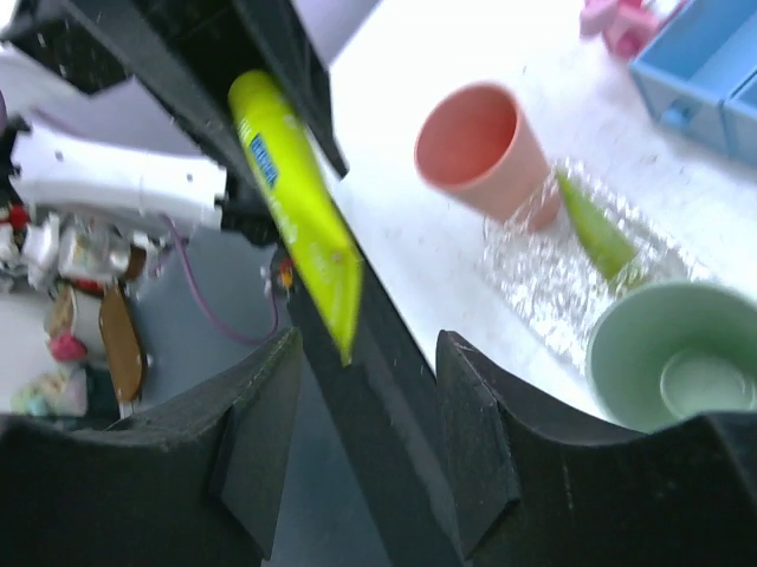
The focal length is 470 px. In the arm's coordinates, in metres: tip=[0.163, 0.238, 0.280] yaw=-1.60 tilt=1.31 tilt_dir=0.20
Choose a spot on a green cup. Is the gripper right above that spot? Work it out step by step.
Green cup: at (671, 354)
Where the gripper would land: (606, 406)
Gap right in the picture ≈ 0.052 m
Gap up in the picture ≈ 0.030 m
Picture right, in the arm's axes = (cos(yaw), sin(yaw)) = (cos(-1.60), sin(-1.60)) = (-0.029, -1.000)
Picture up, in the arm's axes = (-sin(yaw), cos(yaw)) = (1.000, -0.029)
Move = gap right × picture right + gap up × picture up = 0.052 × (-0.029, -1.000) + 0.030 × (1.000, -0.029) = (0.028, -0.053) m
Target = tip + move = (0.163, 0.238) + (0.028, -0.053) = (0.191, 0.185) m
Distance to move = √(0.028² + (-0.053)²) = 0.060 m
Lined up (within 0.02 m)? 0.060 ≥ 0.02, so no
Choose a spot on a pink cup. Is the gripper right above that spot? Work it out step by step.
Pink cup: at (479, 154)
Where the gripper would land: (606, 406)
Gap right in the picture ≈ -0.053 m
Gap up in the picture ≈ 0.214 m
Picture right, in the arm's axes = (cos(yaw), sin(yaw)) = (cos(-1.60), sin(-1.60)) = (-0.029, -1.000)
Picture up, in the arm's axes = (-sin(yaw), cos(yaw)) = (1.000, -0.029)
Move = gap right × picture right + gap up × picture up = -0.053 × (-0.029, -1.000) + 0.214 × (1.000, -0.029) = (0.216, 0.047) m
Target = tip + move = (0.163, 0.238) + (0.216, 0.047) = (0.379, 0.285) m
Distance to move = √(0.216² + 0.047²) = 0.221 m
Lined up (within 0.02 m)? 0.221 ≥ 0.02, so no
